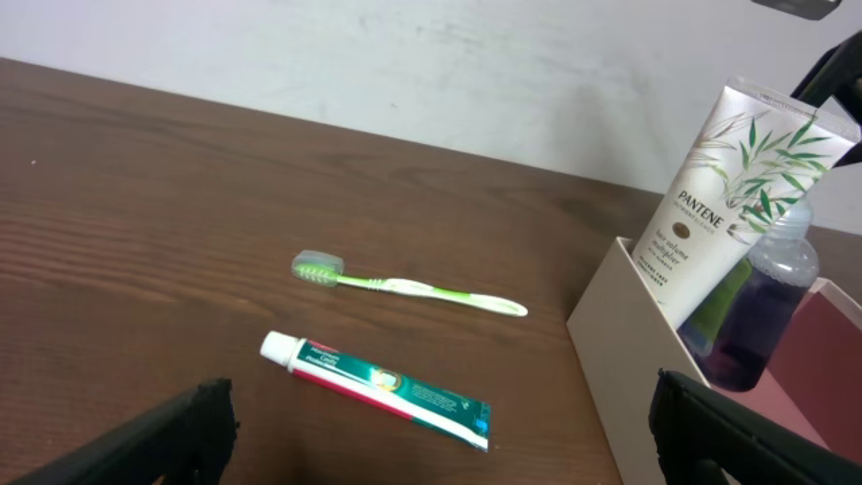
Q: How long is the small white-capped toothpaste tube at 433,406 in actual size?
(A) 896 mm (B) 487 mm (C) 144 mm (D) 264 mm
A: (C)
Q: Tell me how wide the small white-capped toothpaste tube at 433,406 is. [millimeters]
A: 21 mm
